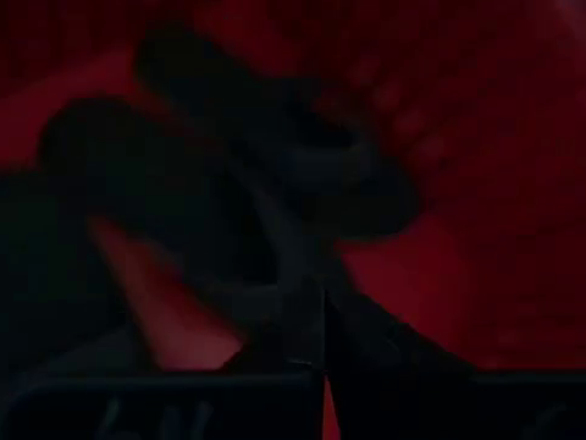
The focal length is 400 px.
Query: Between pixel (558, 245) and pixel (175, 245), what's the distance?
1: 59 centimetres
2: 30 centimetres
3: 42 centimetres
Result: 2
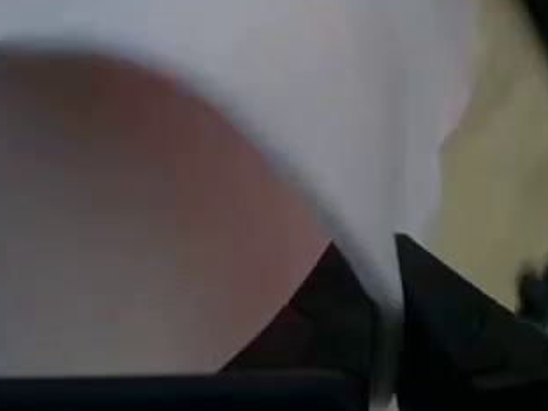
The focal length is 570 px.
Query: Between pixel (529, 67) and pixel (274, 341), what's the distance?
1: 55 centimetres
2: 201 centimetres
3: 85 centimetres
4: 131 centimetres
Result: 1
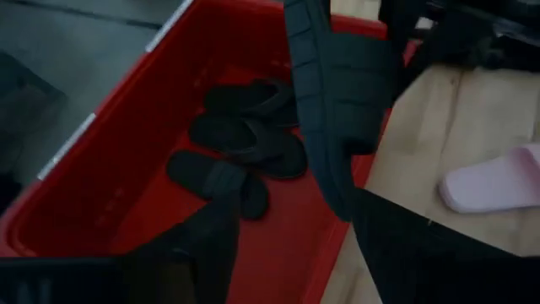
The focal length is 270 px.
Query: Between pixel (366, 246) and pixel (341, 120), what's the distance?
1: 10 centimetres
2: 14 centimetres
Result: 1
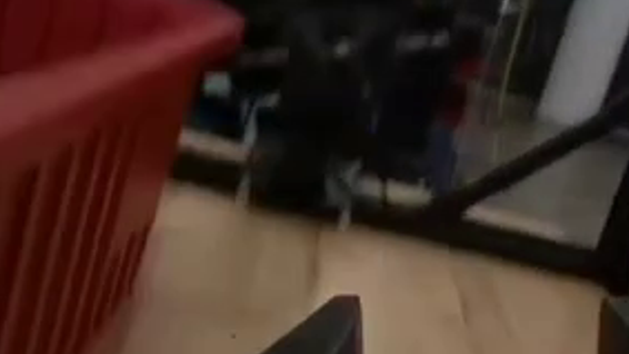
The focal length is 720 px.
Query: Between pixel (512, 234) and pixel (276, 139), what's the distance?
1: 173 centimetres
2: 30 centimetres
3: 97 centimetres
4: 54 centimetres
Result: 2
